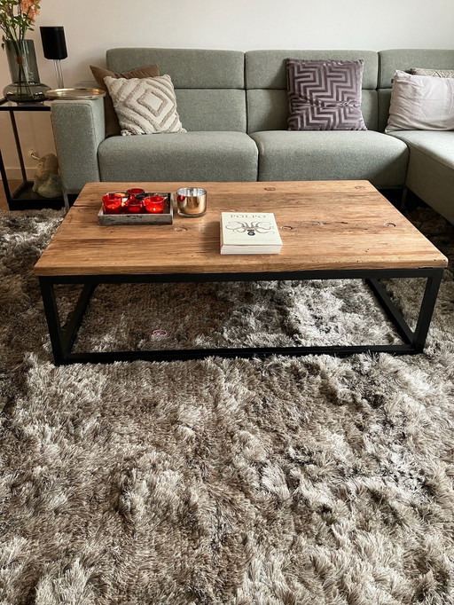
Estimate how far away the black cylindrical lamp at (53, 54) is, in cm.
288.9
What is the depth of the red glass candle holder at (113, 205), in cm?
172.3
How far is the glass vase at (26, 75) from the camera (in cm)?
286.1
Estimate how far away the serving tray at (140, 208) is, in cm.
170.2
